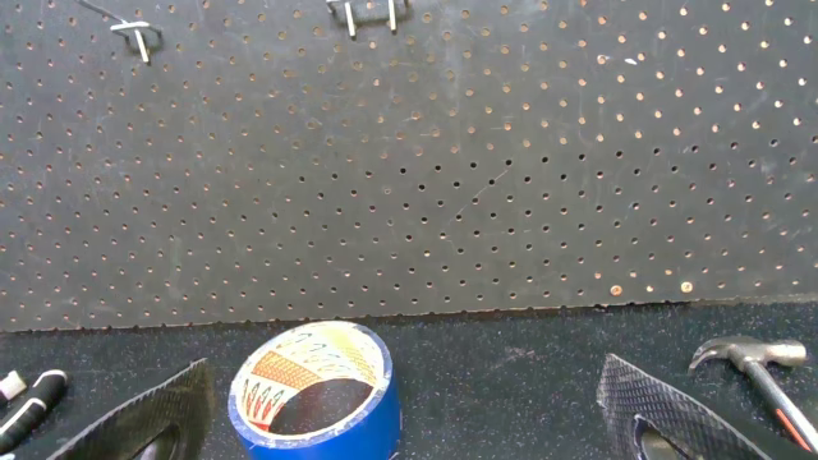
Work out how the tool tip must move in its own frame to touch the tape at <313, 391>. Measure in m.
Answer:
About 0.066m left, 0.157m down and 0.126m forward.
